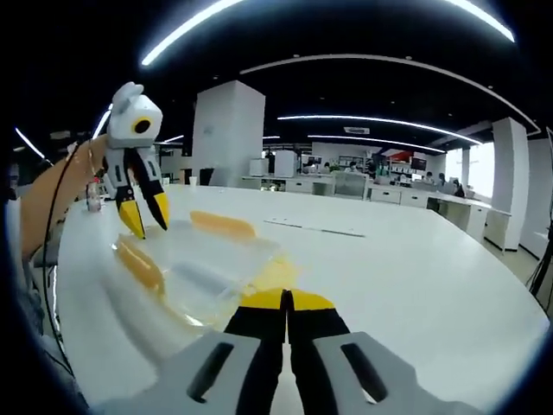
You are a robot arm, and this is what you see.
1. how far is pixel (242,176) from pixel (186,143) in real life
About 178.2cm.
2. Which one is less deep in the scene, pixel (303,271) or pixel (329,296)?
Pixel (329,296).
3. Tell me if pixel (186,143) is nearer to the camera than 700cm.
Yep.
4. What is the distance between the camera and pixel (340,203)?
About 84.8cm.
